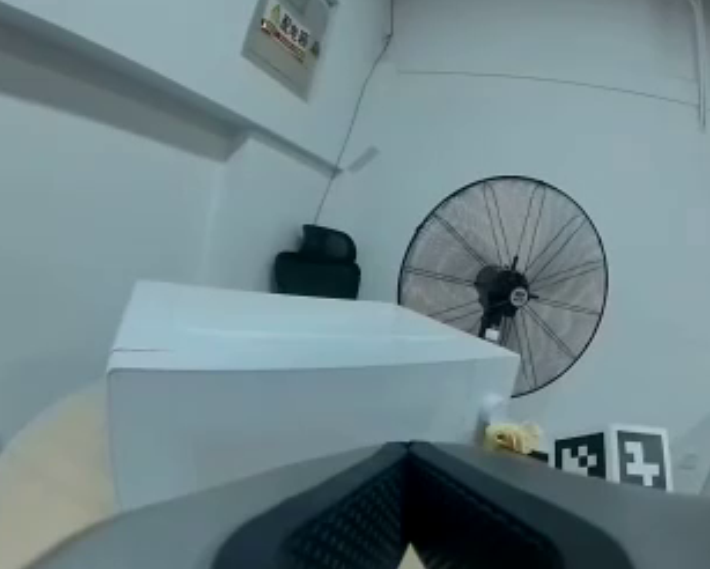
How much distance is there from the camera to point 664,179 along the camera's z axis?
3.985 ft

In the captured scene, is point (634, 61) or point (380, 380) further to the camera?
point (634, 61)

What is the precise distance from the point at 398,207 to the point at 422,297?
771 mm

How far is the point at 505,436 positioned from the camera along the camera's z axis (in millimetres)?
382

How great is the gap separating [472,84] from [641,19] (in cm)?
101.3

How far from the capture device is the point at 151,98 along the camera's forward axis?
98.0cm

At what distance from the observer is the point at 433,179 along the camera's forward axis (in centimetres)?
170.8

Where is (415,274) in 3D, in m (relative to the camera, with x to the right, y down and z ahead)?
(0.197, -0.034, 1.134)

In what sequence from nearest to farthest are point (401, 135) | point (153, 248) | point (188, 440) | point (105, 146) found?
point (188, 440)
point (105, 146)
point (153, 248)
point (401, 135)

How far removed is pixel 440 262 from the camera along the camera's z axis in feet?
3.72

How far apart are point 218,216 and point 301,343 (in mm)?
1169

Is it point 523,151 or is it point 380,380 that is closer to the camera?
point 380,380

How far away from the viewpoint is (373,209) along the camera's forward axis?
1.84 meters

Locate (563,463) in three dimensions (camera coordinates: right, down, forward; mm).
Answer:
(169, 152, 241)

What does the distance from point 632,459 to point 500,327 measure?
101.8cm

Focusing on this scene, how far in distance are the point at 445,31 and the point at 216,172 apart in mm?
1460

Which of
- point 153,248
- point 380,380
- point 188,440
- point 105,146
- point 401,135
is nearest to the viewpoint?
point 188,440

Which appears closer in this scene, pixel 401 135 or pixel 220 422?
pixel 220 422

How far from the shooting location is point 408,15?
1.72 metres

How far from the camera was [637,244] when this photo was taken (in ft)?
4.24

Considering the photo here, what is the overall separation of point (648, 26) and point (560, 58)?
54.7 centimetres

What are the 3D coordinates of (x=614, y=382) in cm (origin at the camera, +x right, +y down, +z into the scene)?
(120.5, 47.9, 135.1)

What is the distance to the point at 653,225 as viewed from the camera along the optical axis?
1.25m
